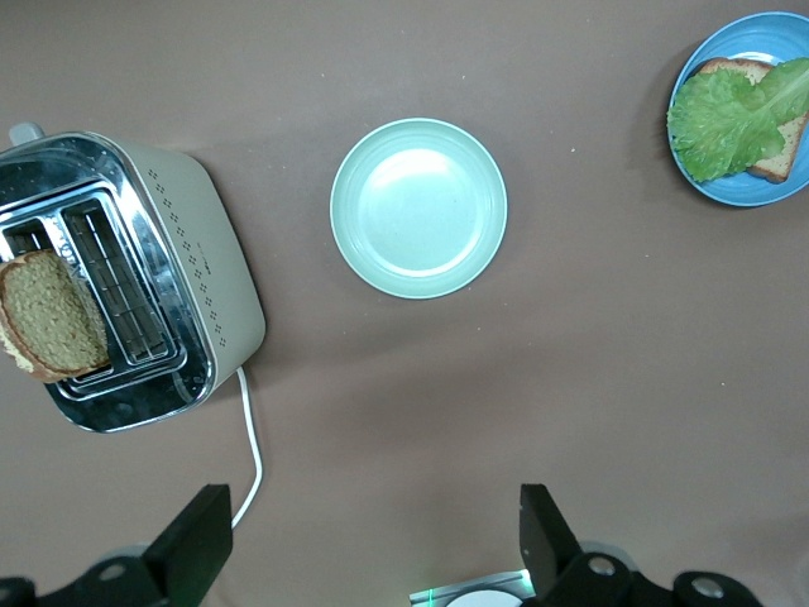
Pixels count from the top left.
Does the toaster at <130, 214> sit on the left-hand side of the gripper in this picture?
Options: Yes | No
Yes
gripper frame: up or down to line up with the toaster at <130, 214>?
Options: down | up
up
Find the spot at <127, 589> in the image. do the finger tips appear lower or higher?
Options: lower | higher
higher
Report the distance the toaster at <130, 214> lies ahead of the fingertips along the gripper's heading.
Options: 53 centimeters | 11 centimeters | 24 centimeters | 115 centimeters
24 centimeters
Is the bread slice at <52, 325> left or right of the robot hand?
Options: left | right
left
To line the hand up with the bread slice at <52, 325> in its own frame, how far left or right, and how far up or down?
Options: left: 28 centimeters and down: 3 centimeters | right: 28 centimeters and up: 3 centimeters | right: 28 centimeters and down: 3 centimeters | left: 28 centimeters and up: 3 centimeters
left: 28 centimeters and up: 3 centimeters
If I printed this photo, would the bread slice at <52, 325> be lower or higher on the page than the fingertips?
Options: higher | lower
higher
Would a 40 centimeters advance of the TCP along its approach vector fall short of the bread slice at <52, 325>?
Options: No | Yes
No
